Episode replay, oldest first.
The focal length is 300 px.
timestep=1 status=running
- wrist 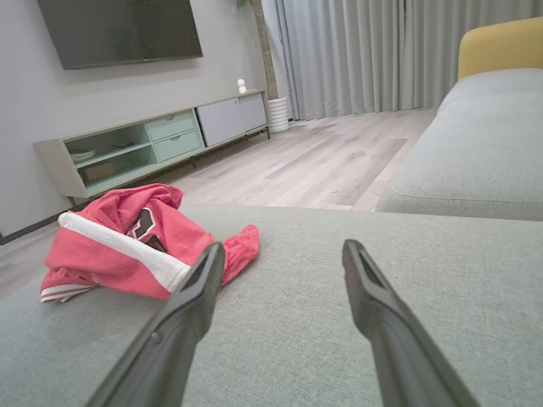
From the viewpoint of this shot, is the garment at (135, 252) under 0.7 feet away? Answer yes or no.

no

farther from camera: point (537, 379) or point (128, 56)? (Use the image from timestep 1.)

point (128, 56)

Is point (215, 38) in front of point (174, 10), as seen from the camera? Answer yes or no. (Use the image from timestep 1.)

no

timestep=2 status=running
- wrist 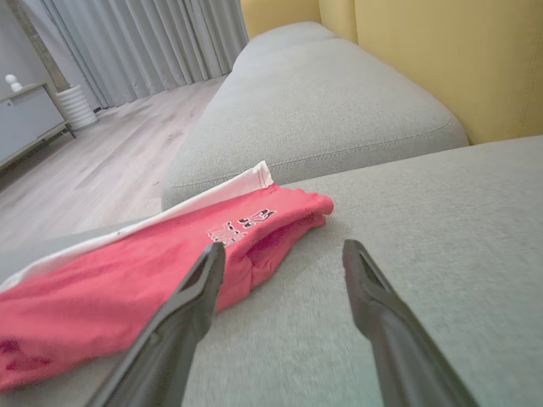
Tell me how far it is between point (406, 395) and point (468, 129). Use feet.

1.9 feet

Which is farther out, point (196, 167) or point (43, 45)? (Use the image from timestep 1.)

point (196, 167)

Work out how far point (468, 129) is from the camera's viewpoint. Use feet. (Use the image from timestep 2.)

1.7 feet

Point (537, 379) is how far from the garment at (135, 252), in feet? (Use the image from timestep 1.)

1.1 feet

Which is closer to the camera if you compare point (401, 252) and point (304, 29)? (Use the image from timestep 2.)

point (401, 252)

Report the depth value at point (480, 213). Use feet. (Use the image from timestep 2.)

0.8 feet

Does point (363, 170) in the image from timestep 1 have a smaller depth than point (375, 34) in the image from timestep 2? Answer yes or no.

no

